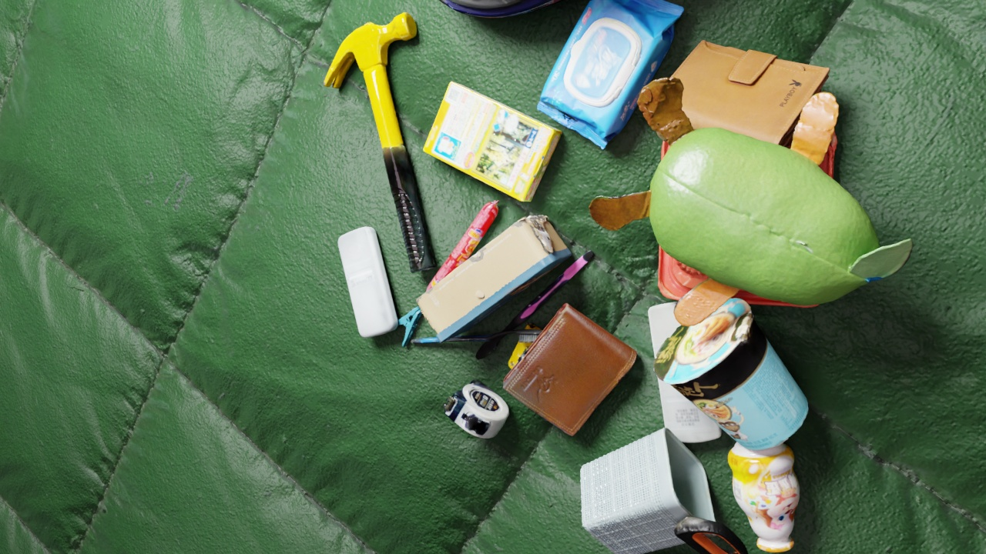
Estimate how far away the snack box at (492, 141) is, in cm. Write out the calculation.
Edge pixels: (435, 117), (546, 168)
Actual span ≈ 13.8 cm
Span in the image = √((546 - 435)² + (168 - 117)²) = 122 px
Focal length ≈ 710 px
Depth = focal length · actual span / span in the image = 710 · 13.8 / 122 = 80.3 cm
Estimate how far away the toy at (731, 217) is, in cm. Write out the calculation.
Edge pixels: (638, 103), (912, 250)
Actual span ≈ 26.4 cm
Span in the image = √((912 - 638)² + (250 - 103)²) = 311 px
Depth = focal length · actual span / span in the image = 710 · 26.4 / 311 = 60.3 cm
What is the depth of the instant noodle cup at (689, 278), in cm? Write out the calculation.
Edge pixels: (661, 148), (837, 148)
Actual span ≈ 17.0 cm
Span in the image = 837 - 661 = 176 px
Depth = focal length · actual span / span in the image = 710 · 17.0 / 176 = 68.6 cm
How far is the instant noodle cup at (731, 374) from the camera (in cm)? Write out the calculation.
Edge pixels: (692, 325), (768, 449)
Actual span ≈ 14.0 cm
Span in the image = √((768 - 692)² + (449 - 325)²) = 145 px
Depth = focal length · actual span / span in the image = 710 · 14.0 / 145 = 68.6 cm
